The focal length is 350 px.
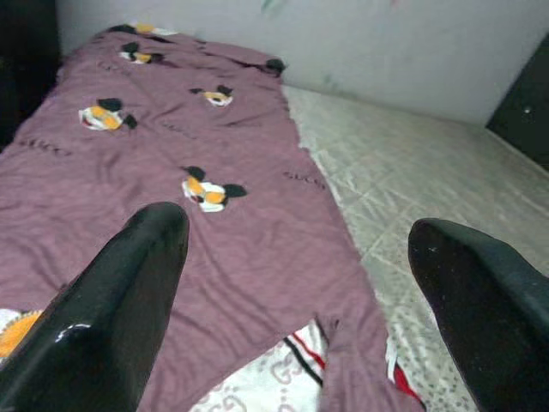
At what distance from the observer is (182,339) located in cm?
42.7

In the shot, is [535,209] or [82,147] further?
[535,209]

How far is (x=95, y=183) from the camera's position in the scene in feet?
2.005

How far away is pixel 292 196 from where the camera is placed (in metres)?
0.729

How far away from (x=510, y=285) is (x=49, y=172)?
2.295 ft

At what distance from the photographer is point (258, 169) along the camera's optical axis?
78.4cm

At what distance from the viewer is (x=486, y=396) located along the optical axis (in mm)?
69

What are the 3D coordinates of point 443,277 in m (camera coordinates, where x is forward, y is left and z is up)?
(0.084, -0.041, -0.018)

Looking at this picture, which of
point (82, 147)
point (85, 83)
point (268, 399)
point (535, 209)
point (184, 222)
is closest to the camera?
point (184, 222)

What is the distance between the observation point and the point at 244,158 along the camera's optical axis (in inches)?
31.72

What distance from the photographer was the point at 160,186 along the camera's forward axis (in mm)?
649

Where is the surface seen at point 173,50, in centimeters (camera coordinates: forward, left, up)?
(114.6, 33.0, 50.8)

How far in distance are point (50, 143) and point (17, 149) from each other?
5.3 cm

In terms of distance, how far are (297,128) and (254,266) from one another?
1.849ft

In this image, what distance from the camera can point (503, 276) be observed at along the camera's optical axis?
6.7 cm

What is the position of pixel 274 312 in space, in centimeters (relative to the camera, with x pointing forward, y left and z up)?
(49.3, -0.1, -15.2)

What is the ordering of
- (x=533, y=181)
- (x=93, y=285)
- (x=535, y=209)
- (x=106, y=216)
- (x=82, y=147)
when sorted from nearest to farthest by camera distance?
(x=93, y=285) → (x=106, y=216) → (x=82, y=147) → (x=535, y=209) → (x=533, y=181)

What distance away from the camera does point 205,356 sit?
0.417 metres

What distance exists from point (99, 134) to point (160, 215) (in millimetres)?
748

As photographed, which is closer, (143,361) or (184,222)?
(143,361)

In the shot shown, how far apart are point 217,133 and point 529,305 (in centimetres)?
84.8

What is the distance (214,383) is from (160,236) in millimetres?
364

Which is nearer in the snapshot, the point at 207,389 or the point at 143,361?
the point at 143,361
